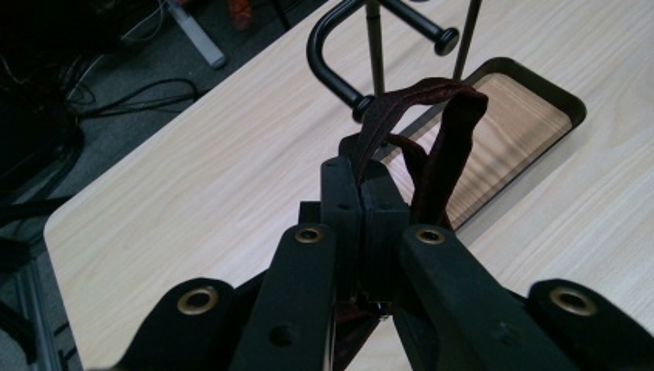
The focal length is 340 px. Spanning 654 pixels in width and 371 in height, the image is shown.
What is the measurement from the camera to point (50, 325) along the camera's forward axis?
1040 mm

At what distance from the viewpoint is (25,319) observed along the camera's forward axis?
3.433 feet

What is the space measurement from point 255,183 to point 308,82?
0.451 feet

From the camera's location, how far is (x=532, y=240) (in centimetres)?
27.7

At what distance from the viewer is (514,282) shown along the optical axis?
26.8 centimetres

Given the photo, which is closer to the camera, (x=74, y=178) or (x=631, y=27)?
(x=631, y=27)

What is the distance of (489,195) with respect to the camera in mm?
290

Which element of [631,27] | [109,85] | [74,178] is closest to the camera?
[631,27]

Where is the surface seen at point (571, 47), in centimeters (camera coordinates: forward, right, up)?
(34.1, 25.1, 14.2)

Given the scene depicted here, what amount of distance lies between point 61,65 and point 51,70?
0.050m

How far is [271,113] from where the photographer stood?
15.52 inches

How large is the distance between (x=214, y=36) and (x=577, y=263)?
4.996 feet

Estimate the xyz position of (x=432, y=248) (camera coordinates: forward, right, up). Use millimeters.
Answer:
(72, 23, -13)

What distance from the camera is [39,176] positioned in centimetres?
131.1

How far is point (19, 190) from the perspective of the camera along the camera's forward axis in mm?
1297

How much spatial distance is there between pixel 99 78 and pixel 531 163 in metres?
1.765

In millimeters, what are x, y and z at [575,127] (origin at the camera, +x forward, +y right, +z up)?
(278, 209, 49)

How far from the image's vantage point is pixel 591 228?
27.1 cm

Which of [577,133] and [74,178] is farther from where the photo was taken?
[74,178]

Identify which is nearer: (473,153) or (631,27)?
(473,153)

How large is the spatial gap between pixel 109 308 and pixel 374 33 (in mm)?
359

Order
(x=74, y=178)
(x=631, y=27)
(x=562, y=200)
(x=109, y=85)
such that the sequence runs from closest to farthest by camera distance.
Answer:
(x=562, y=200)
(x=631, y=27)
(x=74, y=178)
(x=109, y=85)

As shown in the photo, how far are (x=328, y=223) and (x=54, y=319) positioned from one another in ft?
4.428
